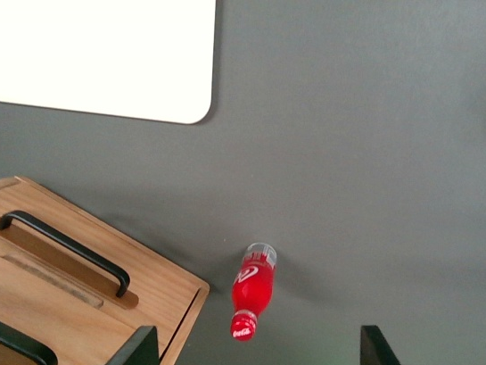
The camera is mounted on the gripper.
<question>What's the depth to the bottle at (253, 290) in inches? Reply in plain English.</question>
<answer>Its depth is about 16.8 inches.</answer>
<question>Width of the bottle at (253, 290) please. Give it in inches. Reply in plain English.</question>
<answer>I'd put it at 2.1 inches.</answer>
